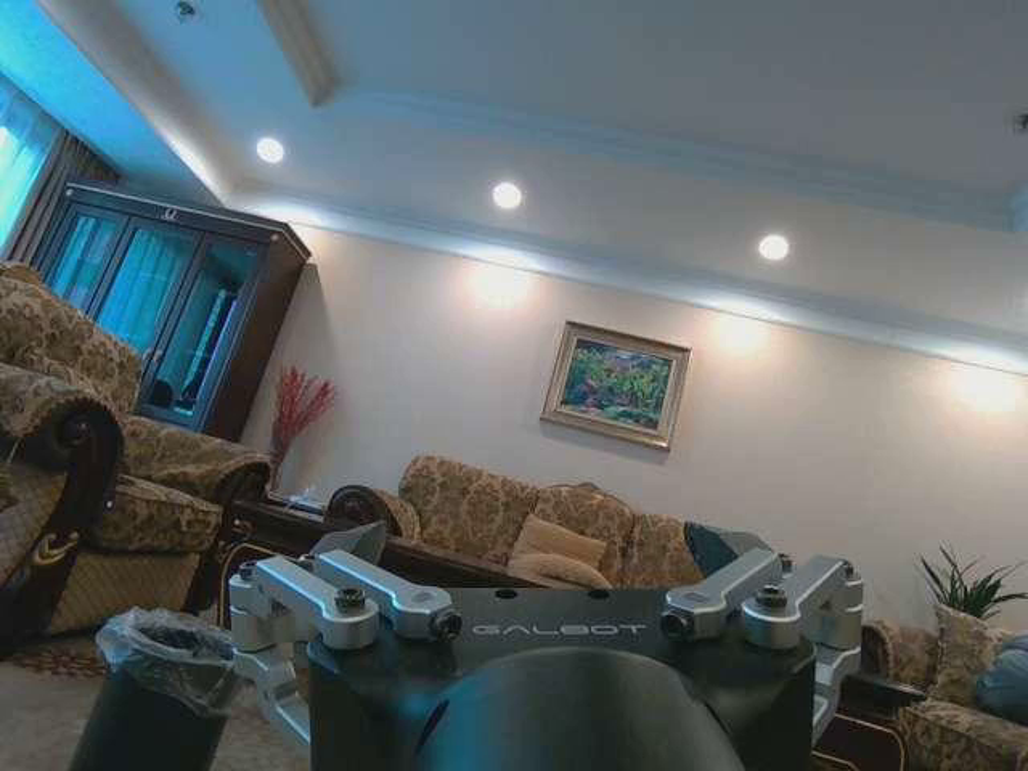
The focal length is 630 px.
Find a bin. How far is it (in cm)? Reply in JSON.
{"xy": [158, 693], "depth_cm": 101.8}
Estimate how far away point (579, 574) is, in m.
2.692
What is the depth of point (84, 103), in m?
3.580
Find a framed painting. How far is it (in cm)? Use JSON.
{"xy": [614, 384], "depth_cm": 387.8}
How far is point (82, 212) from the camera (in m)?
4.035
